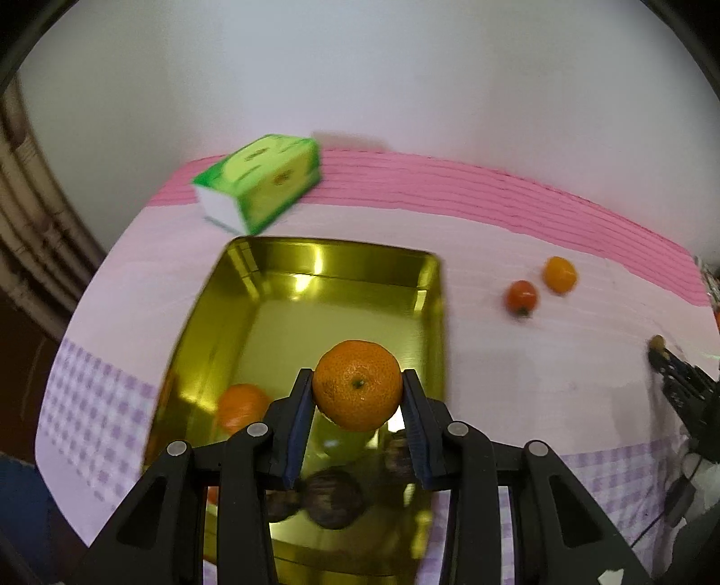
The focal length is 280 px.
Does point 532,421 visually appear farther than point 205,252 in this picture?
No

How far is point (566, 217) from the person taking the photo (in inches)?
12.12

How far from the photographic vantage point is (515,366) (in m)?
0.199

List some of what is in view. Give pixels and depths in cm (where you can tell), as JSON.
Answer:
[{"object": "gold tin", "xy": [432, 315]}, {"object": "orange", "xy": [240, 405], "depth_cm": 15.6}, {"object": "green tissue pack", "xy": [260, 180], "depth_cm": 24.9}, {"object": "yellow-orange fruit", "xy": [559, 273], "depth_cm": 22.2}, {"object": "small red tomato", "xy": [521, 297], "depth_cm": 21.0}, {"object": "mandarin", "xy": [357, 383], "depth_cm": 9.9}]

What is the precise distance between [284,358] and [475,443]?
16.4 cm

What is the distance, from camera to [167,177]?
17.87 inches

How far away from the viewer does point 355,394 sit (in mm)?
98

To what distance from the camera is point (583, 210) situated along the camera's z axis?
1.052ft

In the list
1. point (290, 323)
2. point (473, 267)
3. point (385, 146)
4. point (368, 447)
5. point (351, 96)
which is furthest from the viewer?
point (385, 146)

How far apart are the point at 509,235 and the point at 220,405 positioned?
32.8 cm

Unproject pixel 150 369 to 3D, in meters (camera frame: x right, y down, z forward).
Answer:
(-0.191, 0.058, 0.196)

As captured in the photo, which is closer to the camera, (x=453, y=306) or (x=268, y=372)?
(x=268, y=372)

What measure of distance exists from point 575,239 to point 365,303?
0.305 meters

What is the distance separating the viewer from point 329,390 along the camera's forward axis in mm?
101

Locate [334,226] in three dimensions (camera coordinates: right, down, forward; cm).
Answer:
(-2.6, -8.5, 28.8)

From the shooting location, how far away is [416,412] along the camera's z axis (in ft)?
0.285

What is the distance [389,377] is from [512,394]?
0.471ft

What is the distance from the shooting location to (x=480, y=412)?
180 mm
